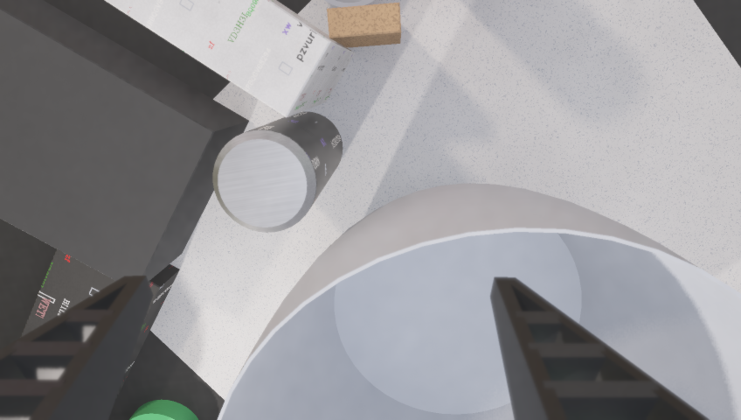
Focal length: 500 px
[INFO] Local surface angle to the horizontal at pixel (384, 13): 0°
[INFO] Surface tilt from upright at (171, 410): 0°
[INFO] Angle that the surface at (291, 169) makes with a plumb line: 90°
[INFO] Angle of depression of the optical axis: 74°
